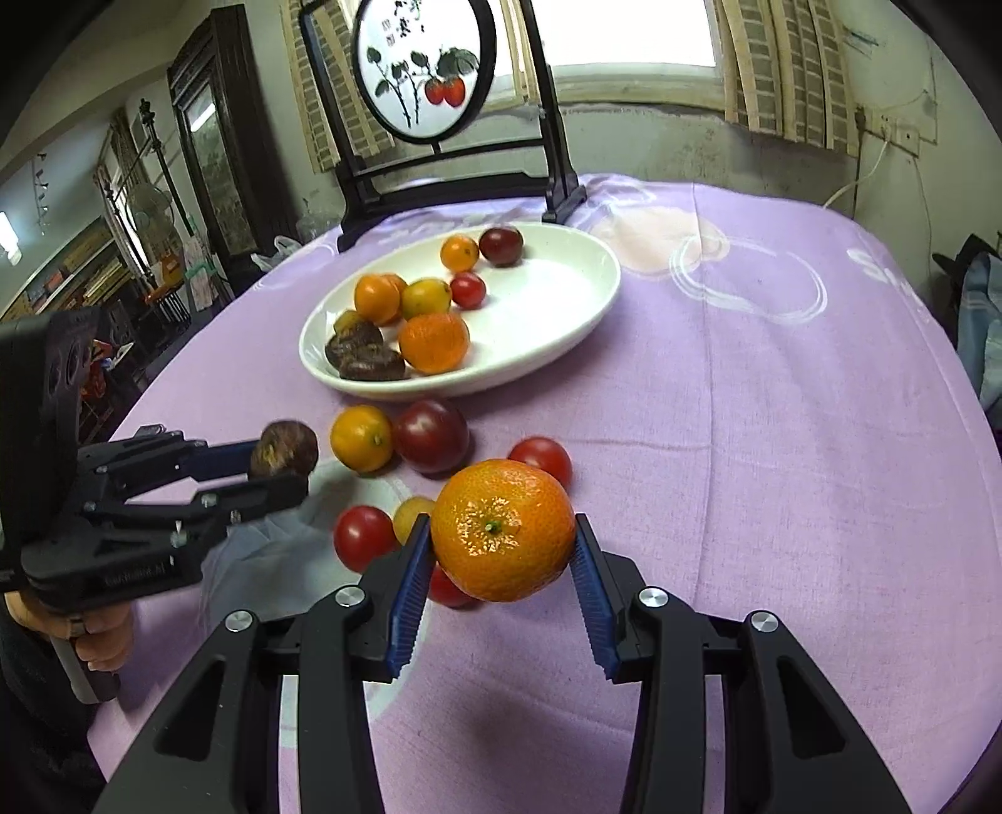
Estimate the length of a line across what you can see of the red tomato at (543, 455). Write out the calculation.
True span ≈ 2.8 cm
Edge pixels: (518, 442), (572, 471)
Apparent span = √((572 - 518)² + (471 - 442)²) = 61 px
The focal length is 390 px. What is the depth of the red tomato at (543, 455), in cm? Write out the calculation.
Distance = focal length · true span / apparent span = 390 · 2.8 / 61 = 17.9 cm
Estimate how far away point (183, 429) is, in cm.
29.6
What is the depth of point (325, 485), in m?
0.214
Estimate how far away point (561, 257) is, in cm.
32.3
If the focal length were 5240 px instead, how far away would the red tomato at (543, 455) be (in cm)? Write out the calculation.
Distance = focal length · true span / apparent span = 5240 · 2.8 / 61 = 240.5 cm
